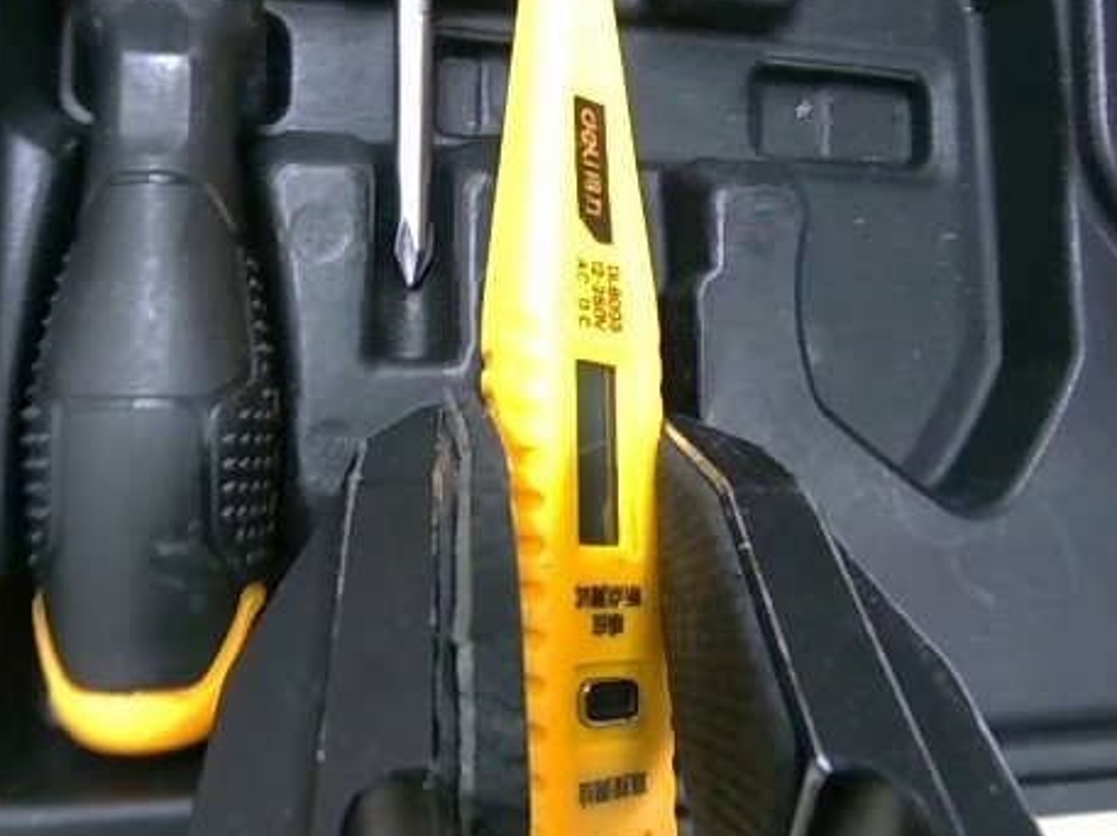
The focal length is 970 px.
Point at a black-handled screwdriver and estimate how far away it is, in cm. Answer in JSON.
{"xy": [150, 431], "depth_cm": 8.8}
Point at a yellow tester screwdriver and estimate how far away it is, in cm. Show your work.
Pixel: (582, 343)
Endpoints: (485, 396), (661, 388)
Span in pixels = sqrt((661 - 485)^2 + (396 - 388)^2) = 176 px
Actual span ≈ 1.8 cm
Distance = focal length * actual span / span in pixels = 970 * 1.8 / 176 = 9.9 cm
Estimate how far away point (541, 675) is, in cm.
8.7
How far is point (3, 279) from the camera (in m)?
0.094
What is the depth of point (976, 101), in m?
0.127
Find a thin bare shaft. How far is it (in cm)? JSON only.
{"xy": [414, 59], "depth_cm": 10.8}
